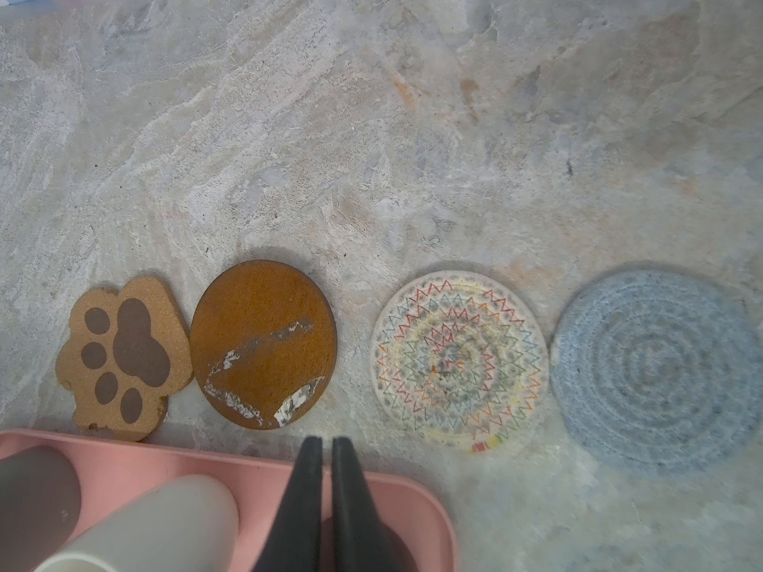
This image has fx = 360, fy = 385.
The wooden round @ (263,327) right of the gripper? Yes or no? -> no
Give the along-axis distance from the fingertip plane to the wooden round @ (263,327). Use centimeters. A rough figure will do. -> 15 centimeters
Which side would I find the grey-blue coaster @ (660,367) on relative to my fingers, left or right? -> right
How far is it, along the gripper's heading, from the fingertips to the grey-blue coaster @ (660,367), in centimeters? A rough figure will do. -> 10 centimeters
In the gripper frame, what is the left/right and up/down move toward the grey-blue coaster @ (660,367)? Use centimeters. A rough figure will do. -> right by 19 centimeters / down by 6 centimeters
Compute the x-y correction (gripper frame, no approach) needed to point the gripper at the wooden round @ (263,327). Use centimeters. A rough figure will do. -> left by 5 centimeters / down by 7 centimeters
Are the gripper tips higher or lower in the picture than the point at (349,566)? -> higher
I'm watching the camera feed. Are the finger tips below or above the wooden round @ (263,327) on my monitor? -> below
